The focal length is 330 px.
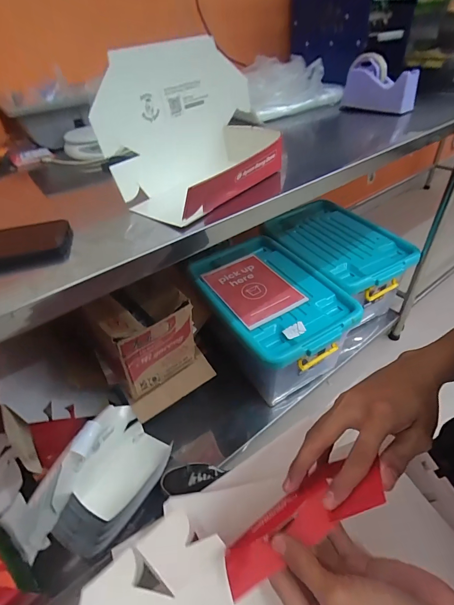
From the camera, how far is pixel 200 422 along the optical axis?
39.65 inches

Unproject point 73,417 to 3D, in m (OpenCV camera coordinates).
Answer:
(-0.439, 0.328, 0.934)

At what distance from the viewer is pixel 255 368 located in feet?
3.617

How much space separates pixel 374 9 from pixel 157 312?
86.7 centimetres

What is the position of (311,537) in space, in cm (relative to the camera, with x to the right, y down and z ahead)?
(6.4, 18.0, 24.9)

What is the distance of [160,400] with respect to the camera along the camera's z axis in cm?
89.1

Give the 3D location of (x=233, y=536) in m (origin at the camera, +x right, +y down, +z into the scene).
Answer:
(0.007, 0.250, 0.349)

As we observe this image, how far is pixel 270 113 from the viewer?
0.761m

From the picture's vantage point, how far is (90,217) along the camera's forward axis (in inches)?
17.29

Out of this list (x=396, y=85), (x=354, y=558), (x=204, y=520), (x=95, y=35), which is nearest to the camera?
(x=354, y=558)

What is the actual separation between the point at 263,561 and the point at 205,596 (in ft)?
0.266

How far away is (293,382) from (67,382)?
67.6 cm

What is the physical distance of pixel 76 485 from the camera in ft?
2.554

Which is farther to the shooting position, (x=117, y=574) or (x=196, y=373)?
(x=196, y=373)

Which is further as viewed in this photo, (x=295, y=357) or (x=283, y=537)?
(x=295, y=357)

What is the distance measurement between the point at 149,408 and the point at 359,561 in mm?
714

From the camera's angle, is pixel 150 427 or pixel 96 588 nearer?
pixel 96 588

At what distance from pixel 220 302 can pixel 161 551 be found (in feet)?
2.339

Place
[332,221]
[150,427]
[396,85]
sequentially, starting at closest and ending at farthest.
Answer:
[396,85] < [150,427] < [332,221]

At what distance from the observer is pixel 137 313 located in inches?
33.18

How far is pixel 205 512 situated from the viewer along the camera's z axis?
36.1 centimetres

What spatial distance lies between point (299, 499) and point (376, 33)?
980mm

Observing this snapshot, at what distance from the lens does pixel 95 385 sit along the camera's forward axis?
954 millimetres
